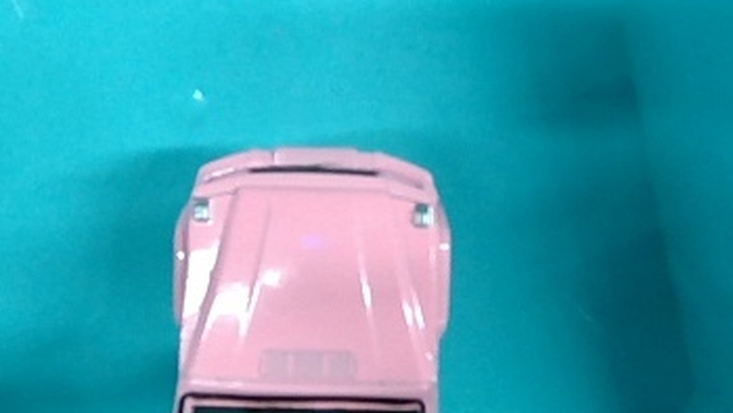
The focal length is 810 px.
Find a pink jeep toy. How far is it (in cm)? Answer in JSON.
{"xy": [313, 252], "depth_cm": 14.7}
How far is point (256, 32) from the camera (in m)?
0.184
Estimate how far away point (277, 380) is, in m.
0.141
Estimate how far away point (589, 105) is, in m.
0.210
